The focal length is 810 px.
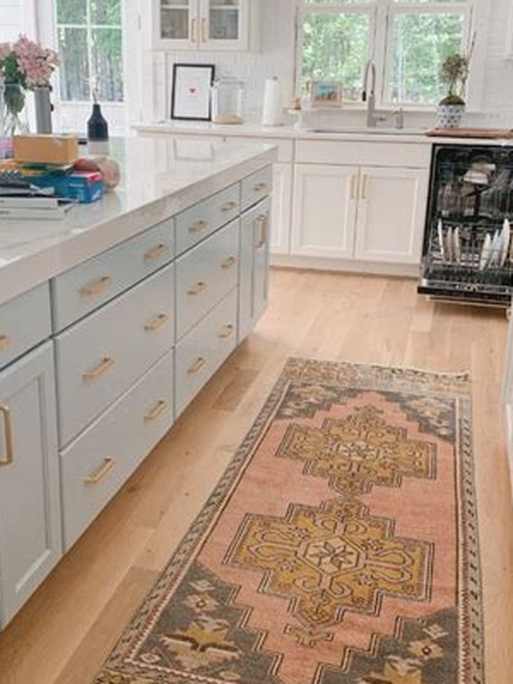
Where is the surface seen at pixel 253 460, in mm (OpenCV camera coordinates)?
(-9, 397, 2748)

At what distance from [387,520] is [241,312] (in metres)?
1.34

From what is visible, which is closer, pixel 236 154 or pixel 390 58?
pixel 236 154

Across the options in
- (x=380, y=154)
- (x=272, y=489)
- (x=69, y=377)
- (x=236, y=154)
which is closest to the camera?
(x=69, y=377)

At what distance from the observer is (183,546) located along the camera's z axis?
7.45 ft

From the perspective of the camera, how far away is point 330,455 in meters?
2.80

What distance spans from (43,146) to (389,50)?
358 cm

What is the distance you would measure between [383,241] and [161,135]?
5.09 feet

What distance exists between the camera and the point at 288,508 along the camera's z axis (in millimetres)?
2461

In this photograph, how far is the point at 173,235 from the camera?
252cm

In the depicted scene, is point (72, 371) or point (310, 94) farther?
point (310, 94)

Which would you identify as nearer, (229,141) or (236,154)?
(236,154)

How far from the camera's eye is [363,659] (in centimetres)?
187

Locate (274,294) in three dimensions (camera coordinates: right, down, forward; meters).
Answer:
(0.10, -0.27, 4.64)

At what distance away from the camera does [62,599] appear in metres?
2.04

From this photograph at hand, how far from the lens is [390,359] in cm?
371

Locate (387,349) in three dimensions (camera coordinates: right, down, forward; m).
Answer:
(0.61, 0.03, 3.84)

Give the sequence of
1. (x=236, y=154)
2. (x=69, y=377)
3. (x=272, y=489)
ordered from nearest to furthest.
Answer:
(x=69, y=377) < (x=272, y=489) < (x=236, y=154)

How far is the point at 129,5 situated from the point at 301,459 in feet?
12.8

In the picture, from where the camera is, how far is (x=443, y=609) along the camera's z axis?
205 centimetres

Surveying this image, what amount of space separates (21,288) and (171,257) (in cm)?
96

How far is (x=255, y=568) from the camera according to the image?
2175mm

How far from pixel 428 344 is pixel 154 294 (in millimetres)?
1883
